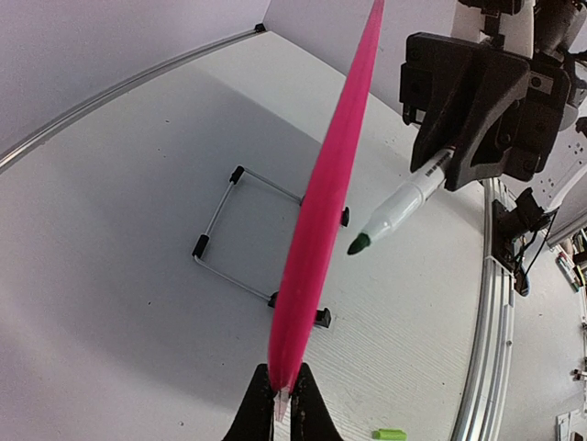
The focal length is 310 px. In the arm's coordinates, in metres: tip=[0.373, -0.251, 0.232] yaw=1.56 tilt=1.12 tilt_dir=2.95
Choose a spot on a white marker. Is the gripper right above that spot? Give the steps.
White marker: at (404, 202)
Spot straight below the gripper: (206, 397)
Gap right in the image ≈ 0.019 m
Gap up in the image ≈ 0.039 m
Image right, in the arm's axes = (cos(yaw), sin(yaw)) = (cos(1.56), sin(1.56)) = (0.011, 1.000)
Image up, in the arm's axes = (-sin(yaw), cos(yaw)) = (-1.000, 0.011)
Move = gap right * image right + gap up * image up = 0.019 * (0.011, 1.000) + 0.039 * (-1.000, 0.011) = (-0.039, 0.019) m
New position = tip + move = (0.373, -0.251) + (-0.039, 0.019) = (0.334, -0.232) m
Distance to move = sqrt((-0.039)^2 + 0.019^2) = 0.043 m
Lined up (within 0.02 m)? 0.043 >= 0.02, so no
